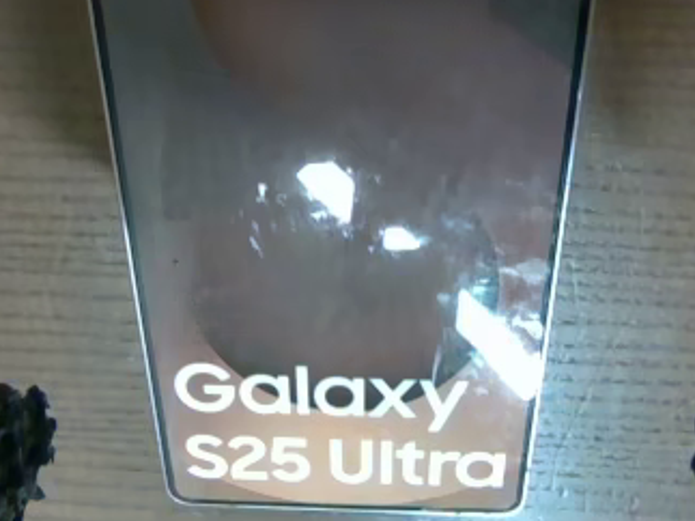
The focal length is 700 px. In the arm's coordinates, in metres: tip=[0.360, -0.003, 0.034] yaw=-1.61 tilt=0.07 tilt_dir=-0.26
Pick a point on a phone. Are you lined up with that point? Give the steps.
Phone: at (349, 160)
Going straight down, the gripper lands at: (366, 294)
Error right in the image ~ -0.003 m
Error up in the image ~ 0.026 m
Image right, in the arm's axes = (cos(yaw), sin(yaw)) = (cos(-1.61), sin(-1.61)) = (-0.039, -0.999)
Image up, in the arm's axes = (-sin(yaw), cos(yaw)) = (0.999, -0.039)
Move = error right * image right + error up * image up = -0.003 * (-0.039, -0.999) + 0.026 * (0.999, -0.039) = (0.026, 0.002) m
New position = tip + move = (0.360, -0.003) + (0.026, 0.002) = (0.386, -0.001) m
Distance to move = sqrt(0.026**2 + 0.002**2) = 0.026 m
Lined up (within 0.02 m)? 0.026 >= 0.02, so no
